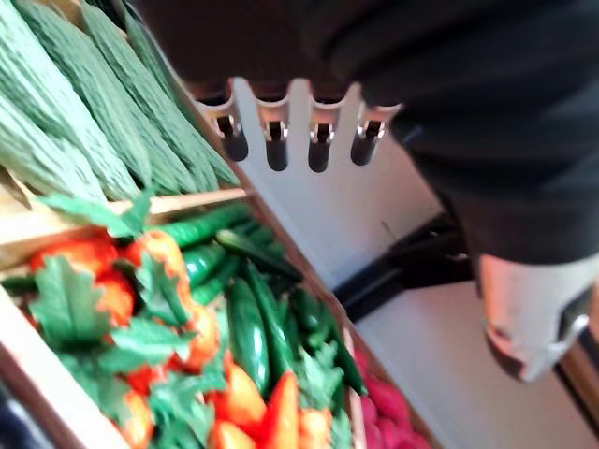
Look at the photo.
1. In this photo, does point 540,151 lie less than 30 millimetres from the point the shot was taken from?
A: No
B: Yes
A
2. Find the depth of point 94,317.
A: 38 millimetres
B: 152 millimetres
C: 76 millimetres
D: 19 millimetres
B
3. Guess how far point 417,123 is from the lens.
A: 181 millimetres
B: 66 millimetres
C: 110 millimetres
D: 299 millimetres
B
